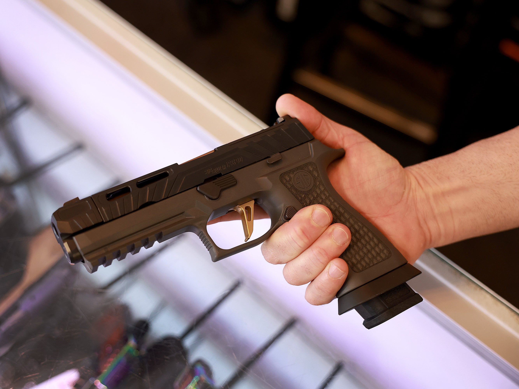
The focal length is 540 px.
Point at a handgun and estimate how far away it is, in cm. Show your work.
Position in the image: (240, 188)
Opposite edges: (58, 208), (419, 271)
Size in the image = sqrt((419 - 58)**2 + (271 - 208)**2) = 366 px
True size ~ 24.8 cm
Depth = focal length * true size / size in the image = 540 * 24.8 / 366 = 36.6 cm
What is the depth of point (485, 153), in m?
0.455
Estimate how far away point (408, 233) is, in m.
0.407
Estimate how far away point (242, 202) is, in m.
0.370
